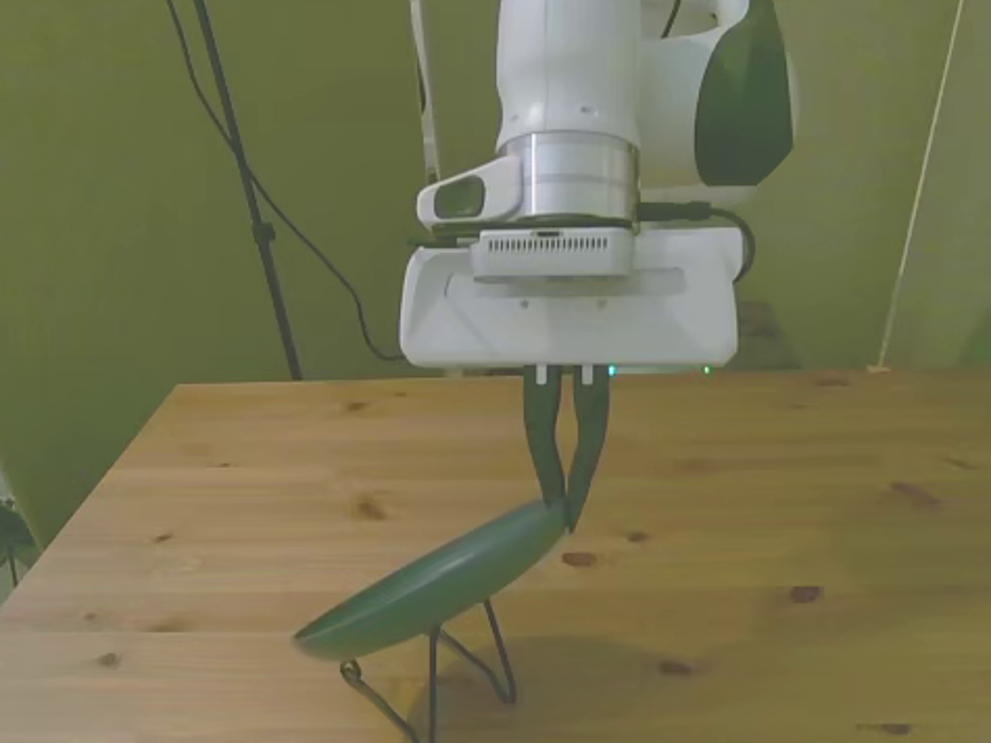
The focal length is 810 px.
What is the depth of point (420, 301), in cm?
48.4
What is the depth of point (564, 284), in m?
0.470
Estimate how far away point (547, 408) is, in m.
0.479
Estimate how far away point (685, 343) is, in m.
0.458
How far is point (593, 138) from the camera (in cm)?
44.5
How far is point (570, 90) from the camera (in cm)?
44.6
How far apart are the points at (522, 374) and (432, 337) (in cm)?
5.8
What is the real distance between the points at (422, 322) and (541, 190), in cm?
10.5
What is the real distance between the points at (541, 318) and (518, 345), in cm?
2.1
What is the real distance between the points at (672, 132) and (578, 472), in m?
0.226
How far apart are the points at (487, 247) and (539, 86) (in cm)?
9.2
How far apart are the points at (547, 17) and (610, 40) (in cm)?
3.6
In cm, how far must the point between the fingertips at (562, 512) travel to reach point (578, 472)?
2.9
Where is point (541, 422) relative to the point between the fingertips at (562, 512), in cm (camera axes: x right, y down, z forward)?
-1.3, -5.4, -0.9
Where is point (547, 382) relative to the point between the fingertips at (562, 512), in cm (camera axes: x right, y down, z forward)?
-0.9, -7.7, -1.0
